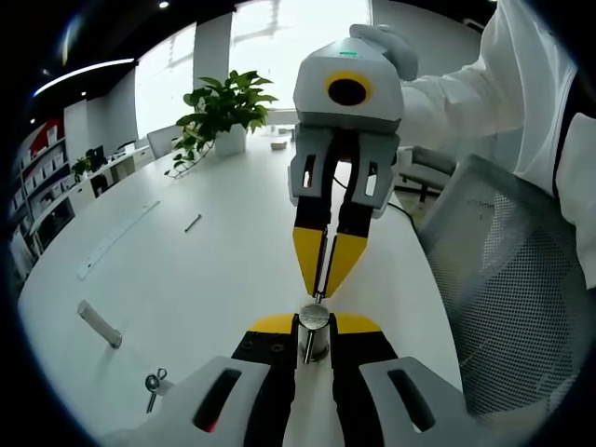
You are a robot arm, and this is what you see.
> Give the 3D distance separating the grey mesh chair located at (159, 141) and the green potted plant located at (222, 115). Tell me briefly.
roughly 41 in
